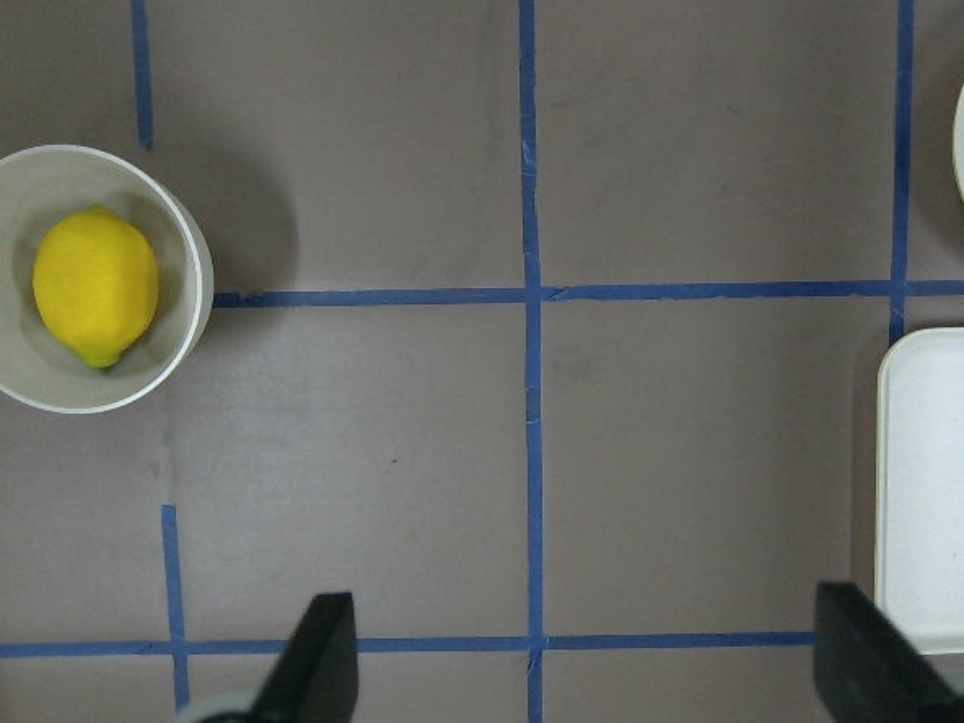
<question>Does the bowl at (49, 181) lie closer than 0.32 m to the tips of the claw? Answer yes or no.</question>
<answer>no</answer>
